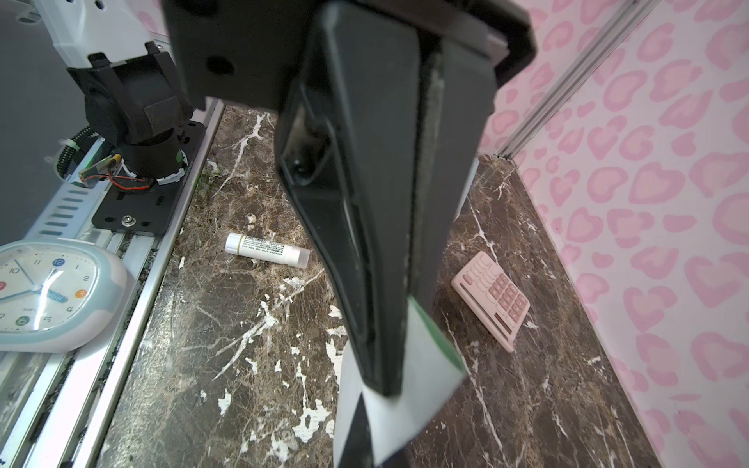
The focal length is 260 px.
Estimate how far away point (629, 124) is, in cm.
52.0
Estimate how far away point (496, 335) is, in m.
0.362
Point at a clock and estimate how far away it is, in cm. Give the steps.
Pixel: (63, 280)
Opposite edges: (64, 239), (64, 351)
Apparent span = 351 - 239 = 112 px
True span ~ 10.1 cm
Distance from the camera = focal length * true span / apparent span = 260 * 10.1 / 112 = 23.4 cm
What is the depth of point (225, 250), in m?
0.328
